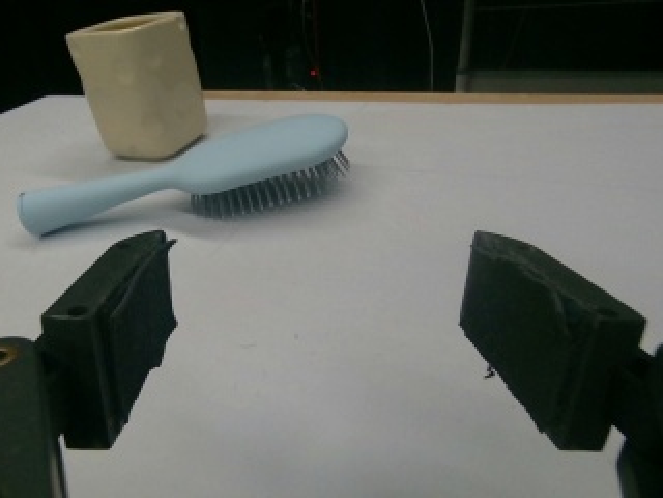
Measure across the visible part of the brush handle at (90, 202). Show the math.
Real span ≈ 8.6 cm
Endpoints: (18, 216), (151, 192)
Span in pixels = √((151 - 18)² + (216 - 192)²) = 135 px
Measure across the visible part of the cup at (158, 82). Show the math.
Real span ≈ 9.7 cm
Endpoints: (87, 101), (198, 73)
Span in pixels = √((198 - 87)² + (101 - 73)²) = 114 px
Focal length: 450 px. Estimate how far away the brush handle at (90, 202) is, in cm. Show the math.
Distance = focal length · real span / span in pixels = 450 · 8.6 / 135 = 28.7 cm
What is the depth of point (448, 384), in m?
0.169
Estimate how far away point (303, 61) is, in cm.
195.3
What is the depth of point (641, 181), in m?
0.262
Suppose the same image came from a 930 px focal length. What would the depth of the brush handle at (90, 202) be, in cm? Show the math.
Distance = focal length · real span / span in pixels = 930 · 8.6 / 135 = 59.2 cm
